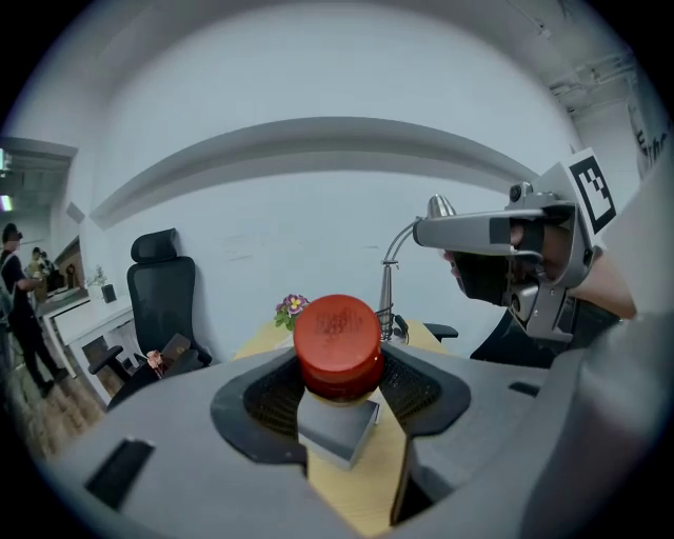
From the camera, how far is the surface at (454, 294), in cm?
About 75.8 centimeters
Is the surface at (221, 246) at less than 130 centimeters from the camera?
Yes
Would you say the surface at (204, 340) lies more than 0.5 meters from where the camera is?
Yes
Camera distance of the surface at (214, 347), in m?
About 0.816 meters
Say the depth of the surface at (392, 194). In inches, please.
About 26.4 inches
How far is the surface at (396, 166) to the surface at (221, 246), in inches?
About 36.7 inches
